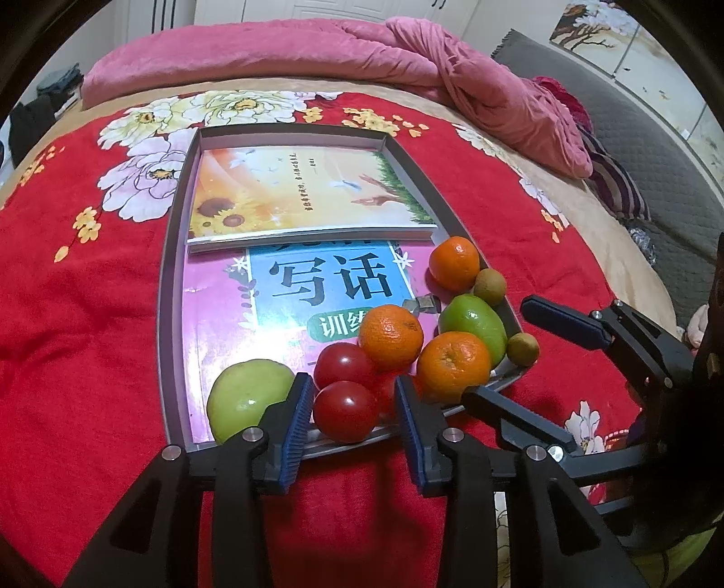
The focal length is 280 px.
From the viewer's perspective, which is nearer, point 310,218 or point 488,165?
point 310,218

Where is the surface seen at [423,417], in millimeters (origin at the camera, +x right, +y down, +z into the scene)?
(23, 37, 88)

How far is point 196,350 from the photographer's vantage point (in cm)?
14.3

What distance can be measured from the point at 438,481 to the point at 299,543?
4.06 inches

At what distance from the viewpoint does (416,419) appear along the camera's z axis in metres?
0.09

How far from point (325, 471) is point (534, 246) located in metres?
0.33

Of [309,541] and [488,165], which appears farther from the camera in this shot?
[488,165]

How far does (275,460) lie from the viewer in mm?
71

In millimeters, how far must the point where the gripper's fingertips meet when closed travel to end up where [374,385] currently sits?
16

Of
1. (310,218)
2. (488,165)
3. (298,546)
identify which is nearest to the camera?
(298,546)

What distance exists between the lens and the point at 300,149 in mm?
258

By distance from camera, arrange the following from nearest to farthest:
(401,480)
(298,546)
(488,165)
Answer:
(298,546) → (401,480) → (488,165)

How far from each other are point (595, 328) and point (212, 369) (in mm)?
216

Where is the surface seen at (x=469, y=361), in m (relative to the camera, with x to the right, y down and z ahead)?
(0.059, 0.028, 0.137)

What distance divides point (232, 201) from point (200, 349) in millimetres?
122

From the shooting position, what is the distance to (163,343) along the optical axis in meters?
0.12

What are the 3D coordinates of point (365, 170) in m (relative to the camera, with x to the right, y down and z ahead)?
(0.010, -0.147, 0.268)

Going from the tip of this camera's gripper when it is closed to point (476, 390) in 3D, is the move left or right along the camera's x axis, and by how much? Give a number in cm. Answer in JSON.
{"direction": "right", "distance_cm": 5.3}

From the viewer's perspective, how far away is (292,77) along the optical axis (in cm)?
44.4

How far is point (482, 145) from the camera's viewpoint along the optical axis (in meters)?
0.40

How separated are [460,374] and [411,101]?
0.63m

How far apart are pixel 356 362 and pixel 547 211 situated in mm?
415

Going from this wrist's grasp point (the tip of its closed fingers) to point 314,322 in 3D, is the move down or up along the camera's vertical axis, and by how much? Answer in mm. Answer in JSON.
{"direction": "up", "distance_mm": 27}

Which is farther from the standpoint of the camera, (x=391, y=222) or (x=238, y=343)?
(x=391, y=222)

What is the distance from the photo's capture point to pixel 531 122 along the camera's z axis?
1.502ft

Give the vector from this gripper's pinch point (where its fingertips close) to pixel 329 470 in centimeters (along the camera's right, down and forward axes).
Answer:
(-1.4, 5.3, 0.3)

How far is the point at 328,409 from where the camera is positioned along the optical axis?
0.11 m
